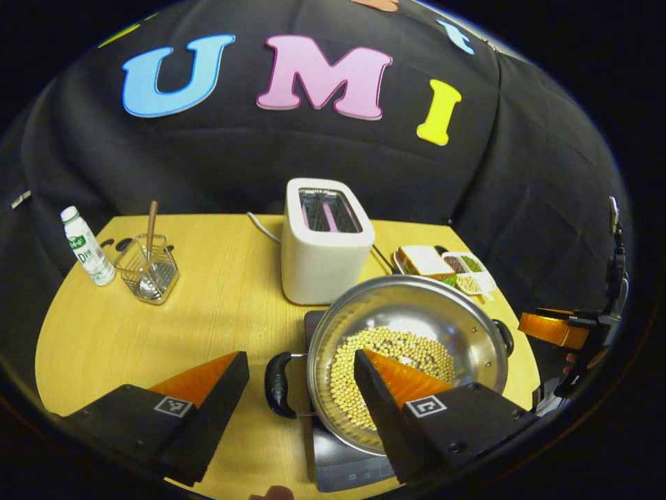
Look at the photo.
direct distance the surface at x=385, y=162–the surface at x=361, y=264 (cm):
50.8
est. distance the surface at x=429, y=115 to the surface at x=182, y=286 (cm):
89.6
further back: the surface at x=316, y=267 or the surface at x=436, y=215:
surface at x=436, y=215
